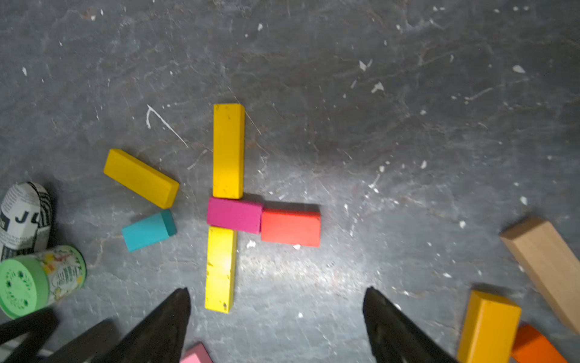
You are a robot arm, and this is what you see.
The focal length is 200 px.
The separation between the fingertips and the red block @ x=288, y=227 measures 4.2 inches.
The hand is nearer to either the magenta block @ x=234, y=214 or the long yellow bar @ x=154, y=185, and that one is the magenta block.
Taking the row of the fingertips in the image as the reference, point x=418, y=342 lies below it.
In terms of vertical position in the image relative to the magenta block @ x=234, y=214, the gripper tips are further down.
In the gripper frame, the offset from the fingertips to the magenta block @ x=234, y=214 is 2.0 inches left, 1.4 inches down and 4.4 inches forward.
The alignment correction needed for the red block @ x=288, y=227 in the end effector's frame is 0.2 inches right and 1.6 inches down.
